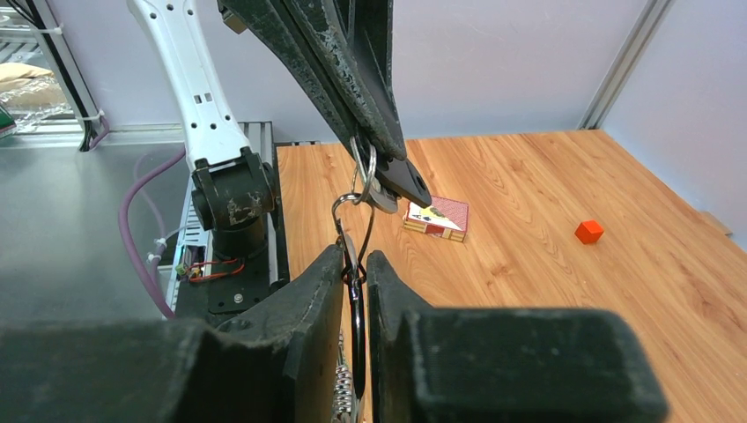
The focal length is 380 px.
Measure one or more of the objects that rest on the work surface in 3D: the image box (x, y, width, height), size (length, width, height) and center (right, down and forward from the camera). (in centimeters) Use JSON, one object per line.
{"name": "playing card box", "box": [404, 197, 65, 45], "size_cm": [8.9, 6.4, 2.1], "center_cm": [9.6, 0.9, 57.1]}

